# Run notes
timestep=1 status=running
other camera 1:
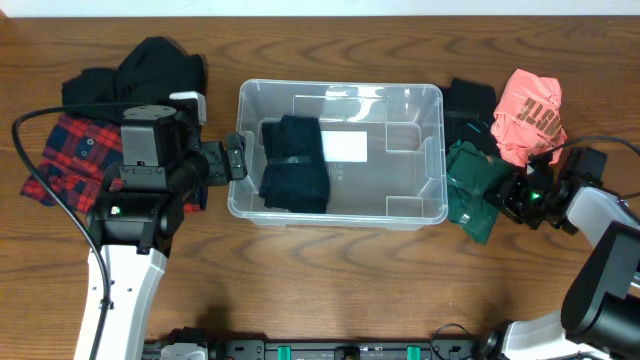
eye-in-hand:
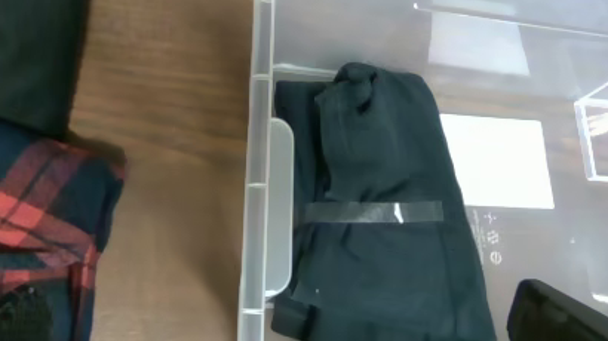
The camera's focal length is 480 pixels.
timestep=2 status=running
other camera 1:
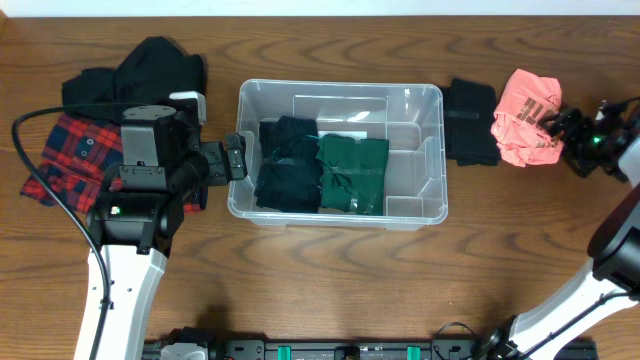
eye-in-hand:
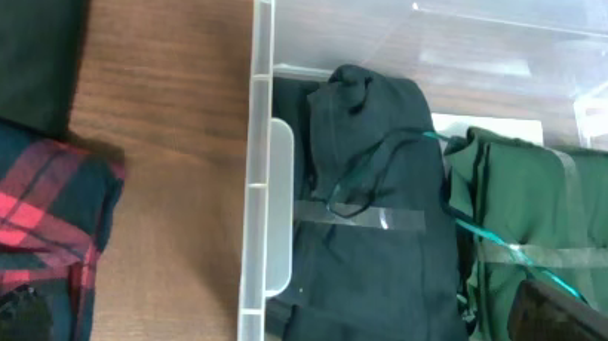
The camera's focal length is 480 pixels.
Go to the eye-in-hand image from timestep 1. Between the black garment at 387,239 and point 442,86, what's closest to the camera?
The black garment at 387,239
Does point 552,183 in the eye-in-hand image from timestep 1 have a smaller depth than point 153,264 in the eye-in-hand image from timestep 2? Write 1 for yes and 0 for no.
0
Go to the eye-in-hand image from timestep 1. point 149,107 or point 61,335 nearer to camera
Point 61,335
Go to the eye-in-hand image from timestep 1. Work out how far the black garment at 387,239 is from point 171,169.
15.1 centimeters
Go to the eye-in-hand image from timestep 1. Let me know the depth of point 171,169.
32.8 centimeters
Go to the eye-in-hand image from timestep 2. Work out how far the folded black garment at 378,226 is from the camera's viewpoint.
30.8 centimeters
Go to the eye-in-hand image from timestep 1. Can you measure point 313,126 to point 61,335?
19.3 centimeters
